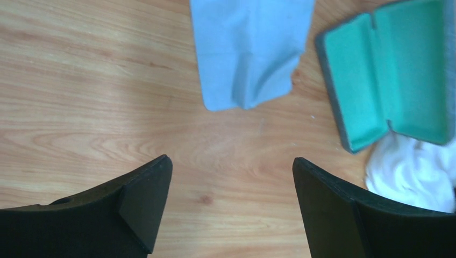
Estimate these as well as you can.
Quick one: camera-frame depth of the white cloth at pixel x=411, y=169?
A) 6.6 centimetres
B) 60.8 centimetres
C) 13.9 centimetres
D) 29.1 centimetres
D
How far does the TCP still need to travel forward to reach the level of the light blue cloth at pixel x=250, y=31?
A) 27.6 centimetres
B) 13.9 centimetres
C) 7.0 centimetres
B
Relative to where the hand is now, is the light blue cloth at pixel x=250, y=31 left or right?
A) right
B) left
A
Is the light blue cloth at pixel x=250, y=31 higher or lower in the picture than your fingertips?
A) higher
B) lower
A
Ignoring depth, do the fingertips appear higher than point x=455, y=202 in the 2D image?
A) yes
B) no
A
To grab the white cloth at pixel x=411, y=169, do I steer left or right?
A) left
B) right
B
